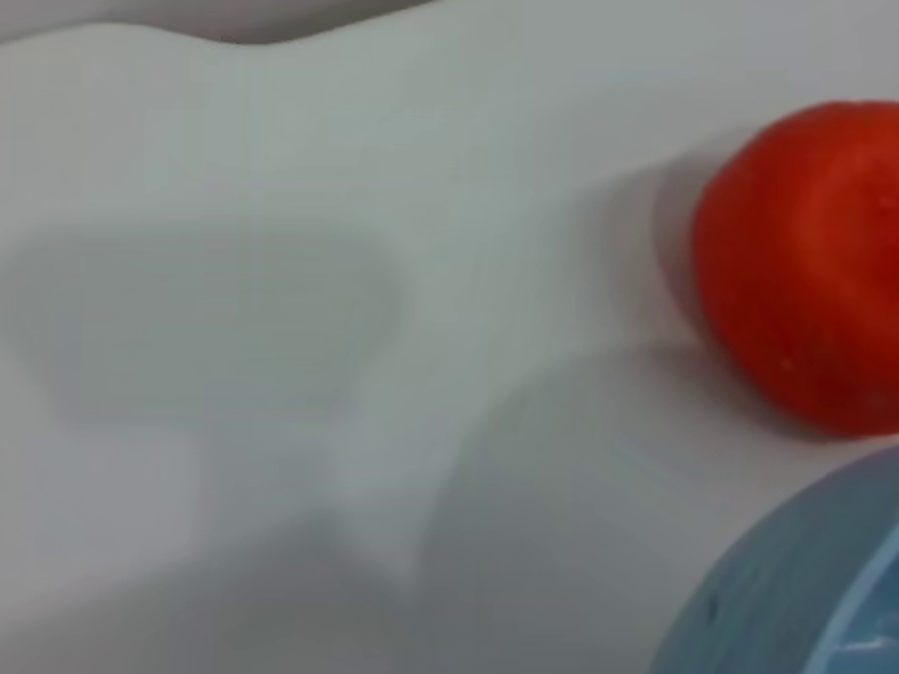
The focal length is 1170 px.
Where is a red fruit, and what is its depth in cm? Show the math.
Pixel: (823, 225)
Opposite edges: (820, 106), (820, 427)
Span in the image = 427 - 106 = 321 px
Physical span ≈ 7.8 cm
Depth = focal length · physical span / span in the image = 1170 · 7.8 / 321 = 28.4 cm
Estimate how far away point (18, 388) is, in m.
0.292
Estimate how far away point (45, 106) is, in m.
0.325
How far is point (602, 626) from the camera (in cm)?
28.1
